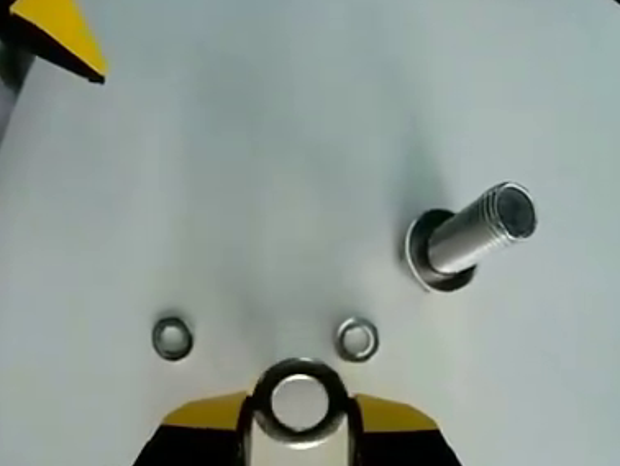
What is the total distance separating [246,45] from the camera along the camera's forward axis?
7.11 inches

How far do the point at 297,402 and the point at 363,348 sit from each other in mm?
35

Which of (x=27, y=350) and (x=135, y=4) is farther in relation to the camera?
(x=135, y=4)

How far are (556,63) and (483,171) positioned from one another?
153 millimetres

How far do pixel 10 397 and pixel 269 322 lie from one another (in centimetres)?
15.2

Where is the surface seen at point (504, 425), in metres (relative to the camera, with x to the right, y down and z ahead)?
(0.096, 0.091, 0.130)

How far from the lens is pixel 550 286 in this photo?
150 millimetres

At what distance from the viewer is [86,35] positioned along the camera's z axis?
9.0 cm

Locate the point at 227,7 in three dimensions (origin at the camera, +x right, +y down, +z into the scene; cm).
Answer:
(-5.2, -15.0, 19.1)

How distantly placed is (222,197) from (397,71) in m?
0.121

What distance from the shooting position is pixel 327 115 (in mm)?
168

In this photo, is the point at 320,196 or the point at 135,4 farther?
the point at 135,4

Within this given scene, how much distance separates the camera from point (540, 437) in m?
0.128

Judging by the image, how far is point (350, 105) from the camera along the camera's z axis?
0.171 m

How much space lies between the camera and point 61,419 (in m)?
0.119

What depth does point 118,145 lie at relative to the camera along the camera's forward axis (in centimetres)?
15.9

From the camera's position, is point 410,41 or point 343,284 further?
point 410,41

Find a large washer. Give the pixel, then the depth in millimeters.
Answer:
[300,401], 130 millimeters
